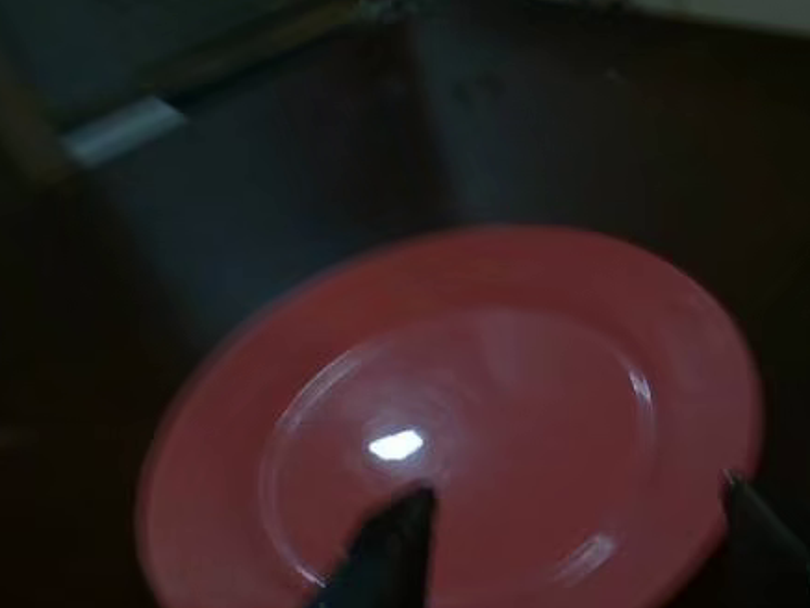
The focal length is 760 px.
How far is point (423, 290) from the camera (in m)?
0.300
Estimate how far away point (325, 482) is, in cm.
23.6
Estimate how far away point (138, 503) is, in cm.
25.6
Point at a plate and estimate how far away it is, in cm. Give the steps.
Position in the image: (544, 373)
Edge pixels: (143, 566), (753, 369)
Size in the image = √((753 - 143)² + (566 - 369)²) = 641 px
Physical size ≈ 19.3 cm
Distance = focal length × physical size / size in the image = 760 × 19.3 / 641 = 22.9 cm
